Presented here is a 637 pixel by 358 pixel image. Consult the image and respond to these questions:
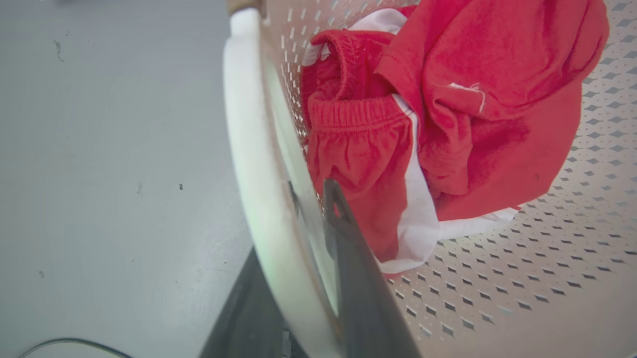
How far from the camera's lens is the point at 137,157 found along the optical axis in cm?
43.4

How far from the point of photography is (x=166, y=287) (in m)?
0.432

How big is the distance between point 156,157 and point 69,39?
0.279 m

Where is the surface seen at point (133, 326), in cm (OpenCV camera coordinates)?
(-33.3, 28.1, 42.1)

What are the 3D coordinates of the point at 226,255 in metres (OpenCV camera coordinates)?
(-0.166, 0.154, 0.441)

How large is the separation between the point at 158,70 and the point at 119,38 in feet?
0.313

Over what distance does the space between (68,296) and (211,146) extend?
38.1 centimetres

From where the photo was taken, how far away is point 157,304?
0.428 metres

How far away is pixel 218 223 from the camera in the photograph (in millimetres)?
440

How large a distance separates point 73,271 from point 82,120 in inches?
10.90

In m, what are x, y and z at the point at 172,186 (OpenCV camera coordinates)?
(-0.264, 0.028, 0.437)

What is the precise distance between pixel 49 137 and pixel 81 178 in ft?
0.325

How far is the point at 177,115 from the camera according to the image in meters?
0.438

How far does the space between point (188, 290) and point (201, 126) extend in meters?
0.299

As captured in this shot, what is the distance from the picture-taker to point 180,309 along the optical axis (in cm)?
43.2

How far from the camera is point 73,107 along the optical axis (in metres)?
0.427

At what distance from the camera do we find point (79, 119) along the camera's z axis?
428 mm

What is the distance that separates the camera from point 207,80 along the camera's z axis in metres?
0.443
